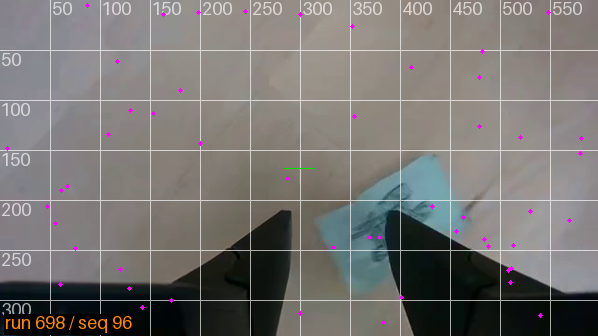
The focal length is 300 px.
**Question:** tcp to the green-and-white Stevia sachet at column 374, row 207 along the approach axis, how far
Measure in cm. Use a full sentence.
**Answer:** The fingertips would draw even with the green-and-white Stevia sachet at column 374, row 207 after a forward move of 2.7 cm.

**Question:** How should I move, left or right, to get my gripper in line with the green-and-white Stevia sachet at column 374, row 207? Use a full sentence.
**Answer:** With the gripper as reference, the green-and-white Stevia sachet at column 374, row 207 sits to the right.

